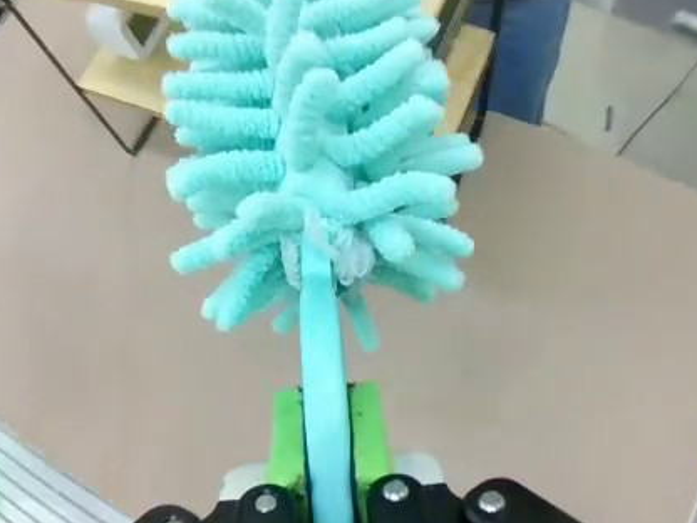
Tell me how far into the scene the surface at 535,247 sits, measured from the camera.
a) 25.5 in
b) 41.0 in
a
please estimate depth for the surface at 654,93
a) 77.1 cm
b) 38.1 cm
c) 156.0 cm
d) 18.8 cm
c
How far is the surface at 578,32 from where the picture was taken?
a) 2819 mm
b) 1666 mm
b
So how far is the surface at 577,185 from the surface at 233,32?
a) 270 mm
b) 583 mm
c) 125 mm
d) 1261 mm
b
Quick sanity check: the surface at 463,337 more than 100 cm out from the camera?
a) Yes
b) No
b
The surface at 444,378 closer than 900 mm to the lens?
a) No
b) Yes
b
